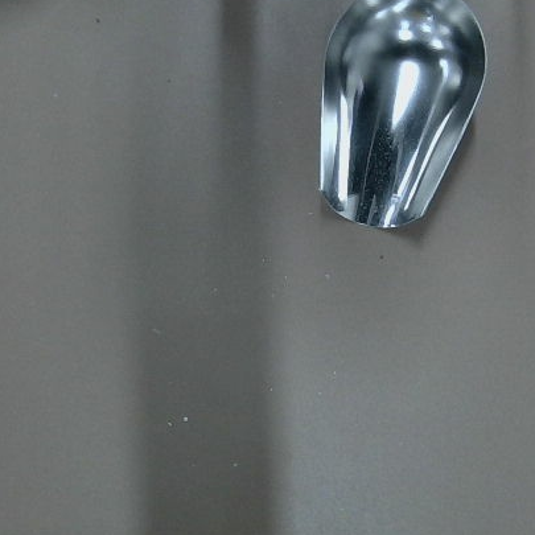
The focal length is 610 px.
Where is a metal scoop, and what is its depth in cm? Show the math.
Location: (403, 78)
Endpoints: (326, 69), (481, 83)
Apparent size = √((481 - 326)² + (83 - 69)²) = 156 px
Actual size ≈ 9.5 cm
Depth = focal length × actual size / apparent size = 610 × 9.5 / 156 = 37.1 cm
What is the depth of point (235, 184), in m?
0.409
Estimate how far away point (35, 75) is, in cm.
41.9
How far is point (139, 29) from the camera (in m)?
0.417
